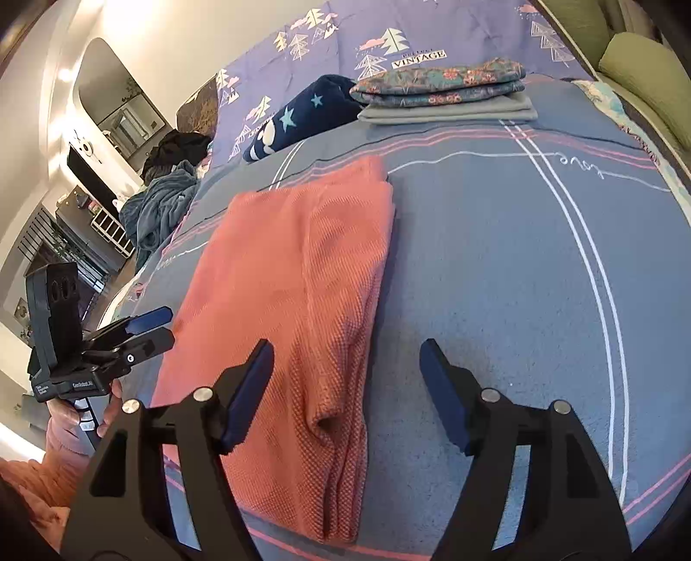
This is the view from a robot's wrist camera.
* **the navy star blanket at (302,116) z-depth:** 45.7 cm
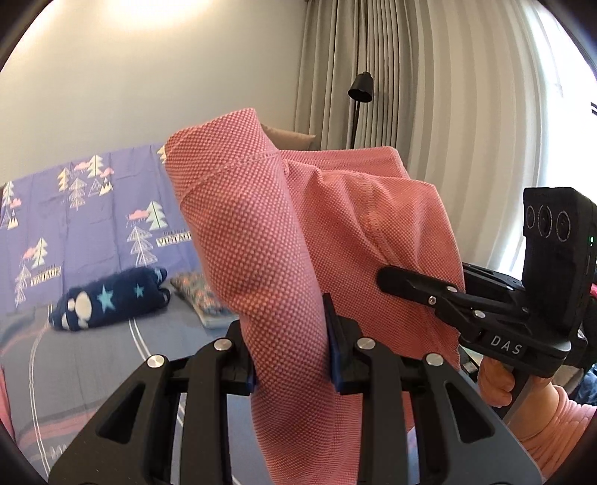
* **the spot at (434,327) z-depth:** 13.0 cm
